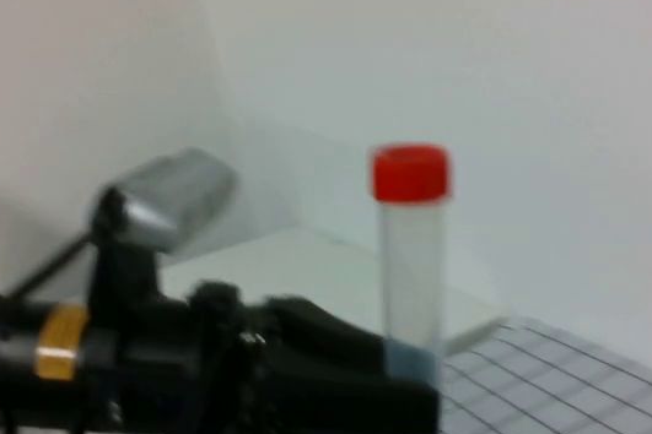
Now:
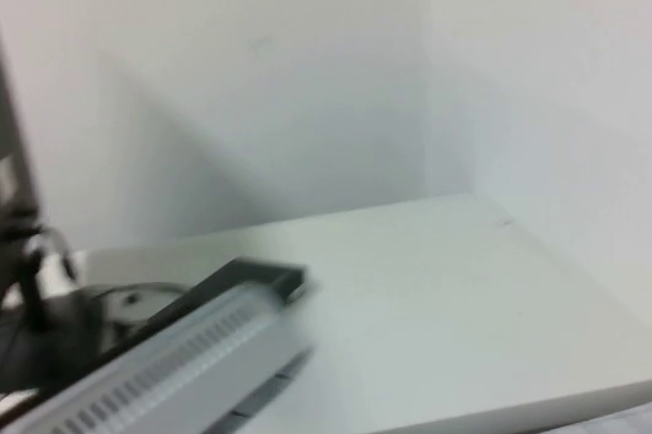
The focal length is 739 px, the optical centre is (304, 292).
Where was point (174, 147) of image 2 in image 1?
[21, 216]
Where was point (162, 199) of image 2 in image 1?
[15, 267]
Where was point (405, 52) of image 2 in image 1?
[221, 106]
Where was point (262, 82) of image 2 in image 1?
[96, 146]
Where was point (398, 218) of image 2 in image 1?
[243, 246]
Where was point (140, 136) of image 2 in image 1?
out of view
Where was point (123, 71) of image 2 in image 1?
out of view
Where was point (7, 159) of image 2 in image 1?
out of view
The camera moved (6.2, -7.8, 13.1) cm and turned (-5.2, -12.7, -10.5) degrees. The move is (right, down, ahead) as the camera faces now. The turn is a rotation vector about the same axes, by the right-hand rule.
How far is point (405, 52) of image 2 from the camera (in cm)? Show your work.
Same point in image 1: (221, 106)
Lens distortion: small
Corrected for the turn = (221, 106) rotated by (5.2, 12.7, 10.5) degrees = (428, 35)
Parallax in x = 428 − 405 = 23 px
Pixels from centre = 428 − 304 = 124 px
Depth = (focal length × move right − pixels from centre × move ahead) ÷ parallax = (739 × 6.2 − 124 × 13.1) ÷ 23 = (4581.8 − 1624.4) ÷ 23 = 2957.4 ÷ 23 = 128.6 cm
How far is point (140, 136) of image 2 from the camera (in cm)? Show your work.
Same point in image 1: out of view, so can't triangulate
Estimated depth ≈ 127.1 cm
